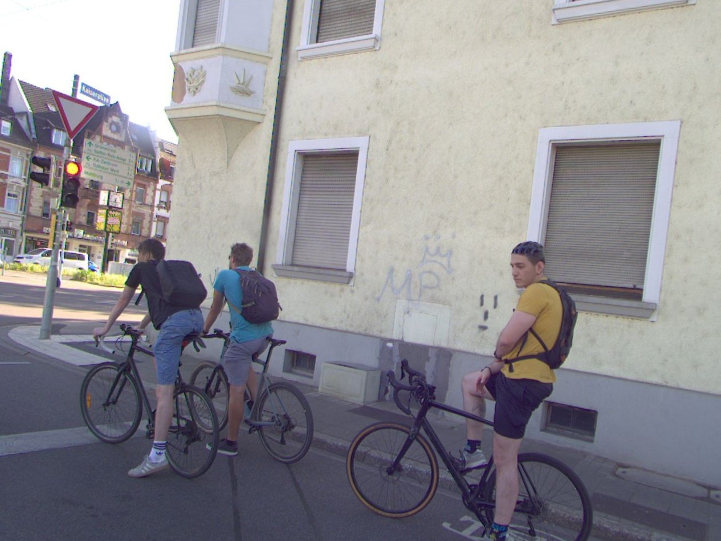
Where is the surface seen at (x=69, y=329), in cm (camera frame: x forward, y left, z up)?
(1211, 612, -121)

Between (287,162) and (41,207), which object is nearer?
(287,162)

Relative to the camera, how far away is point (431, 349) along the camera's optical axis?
7.31 meters

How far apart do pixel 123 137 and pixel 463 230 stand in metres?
64.1

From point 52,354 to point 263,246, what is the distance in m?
3.76

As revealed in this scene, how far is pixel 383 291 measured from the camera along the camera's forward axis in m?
7.85

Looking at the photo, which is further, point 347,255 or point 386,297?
point 347,255

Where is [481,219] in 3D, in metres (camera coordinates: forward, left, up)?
(7.13, -1.55, 0.63)

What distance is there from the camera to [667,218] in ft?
19.5

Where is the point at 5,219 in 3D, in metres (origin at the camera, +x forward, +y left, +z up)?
(54.99, 33.32, 4.58)

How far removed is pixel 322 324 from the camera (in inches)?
330

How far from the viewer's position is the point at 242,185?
378 inches

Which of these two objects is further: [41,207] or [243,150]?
[41,207]

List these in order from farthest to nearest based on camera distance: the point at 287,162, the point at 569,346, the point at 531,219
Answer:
the point at 287,162
the point at 531,219
the point at 569,346

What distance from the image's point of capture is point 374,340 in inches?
307

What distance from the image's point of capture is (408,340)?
756 cm

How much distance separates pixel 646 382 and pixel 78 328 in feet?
36.9

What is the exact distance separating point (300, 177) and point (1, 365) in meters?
4.91

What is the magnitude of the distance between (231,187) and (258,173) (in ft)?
2.12

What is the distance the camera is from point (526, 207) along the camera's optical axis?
6816 millimetres

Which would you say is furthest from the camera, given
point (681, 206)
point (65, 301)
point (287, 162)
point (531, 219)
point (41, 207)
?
point (41, 207)

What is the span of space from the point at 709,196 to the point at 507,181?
7.28 ft

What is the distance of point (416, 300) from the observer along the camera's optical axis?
7.55m
